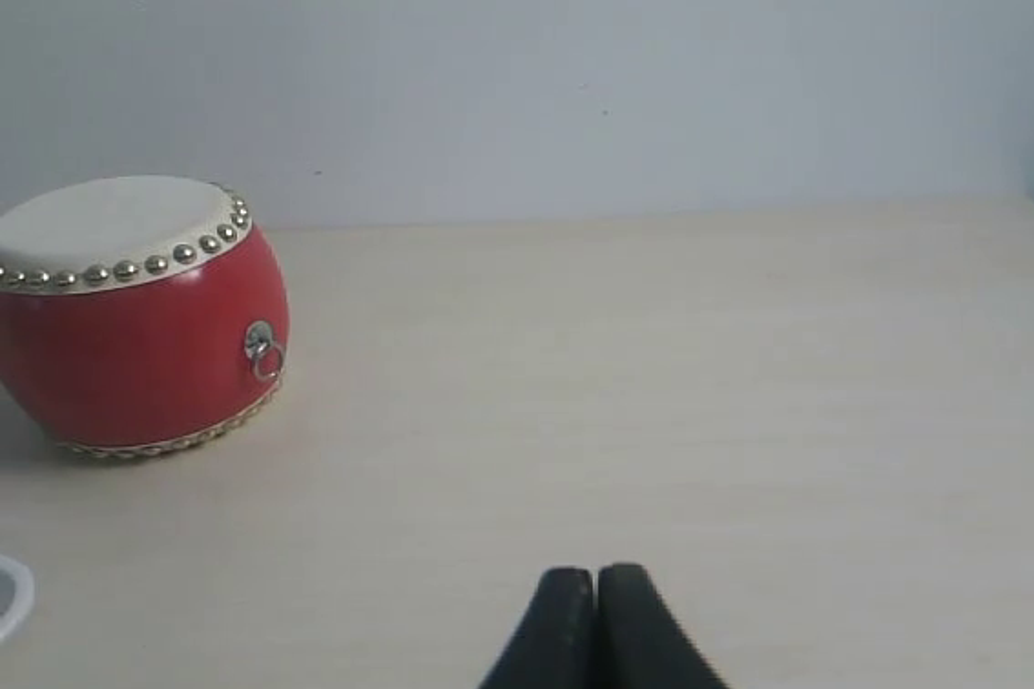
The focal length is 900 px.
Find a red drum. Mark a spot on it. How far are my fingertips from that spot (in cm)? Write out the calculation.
Where the fingertips would meet: pixel (592, 636), depth: about 12.0 cm
Red drum: pixel (137, 319), depth: about 38.6 cm
Ahead = object depth - fingertip depth = 38.6 - 12.0 = 26.6 cm
Right of the fingertips: about -19.0 cm
Down from the fingertips: about -6.1 cm
Straight-line distance = sqrt(ahead^2 + right^2 + down^2) = sqrt(26.6^2 + (-19.0)^2 + (-6.1)^2) = 33.3 cm
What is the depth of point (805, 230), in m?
0.66
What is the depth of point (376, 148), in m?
0.65
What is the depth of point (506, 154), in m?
0.66
